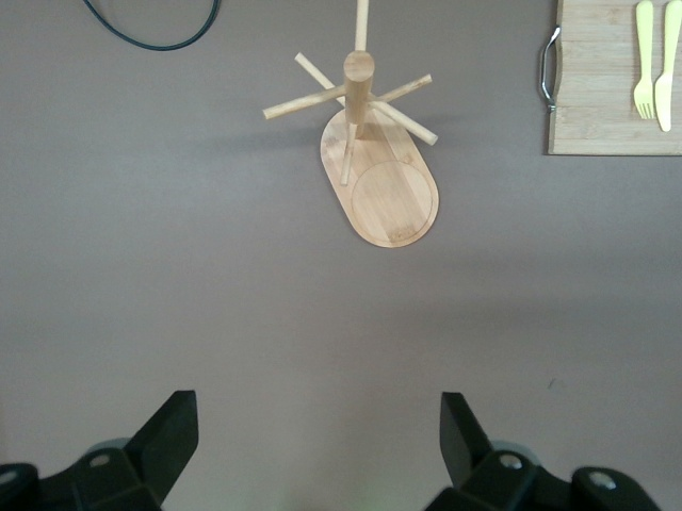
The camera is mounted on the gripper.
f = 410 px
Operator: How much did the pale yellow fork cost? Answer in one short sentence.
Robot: I can't tell its price from the photo.
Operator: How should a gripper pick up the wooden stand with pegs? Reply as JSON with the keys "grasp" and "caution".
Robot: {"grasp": "close the fingers around the central post", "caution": "avoid knocking the pegs and keep the stand upright"}
Operator: Work out how far the mug tree at (379,177) is from the camera's viewpoint. Use a full sentence.
Robot: In this image, the depth of the mug tree at (379,177) is roughly 607 millimetres.
Operator: Using depth, how far is pixel (370,376) from the mug tree at (379,177)? Use a full sentence.
Robot: The segment joining pixel (370,376) and the mug tree at (379,177) has a length of 311 millimetres.
Operator: Please report the distance between the lens and pixel (146,348). Use a full sentence.
Robot: Relative to the camera, pixel (146,348) sits at a depth of 652 millimetres.
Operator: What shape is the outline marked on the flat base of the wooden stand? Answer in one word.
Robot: Circle
Operator: I want to know how far pixel (370,376) is from the camera. Tell me briefly.
Robot: The distance between the lens and pixel (370,376) is 658 millimetres.
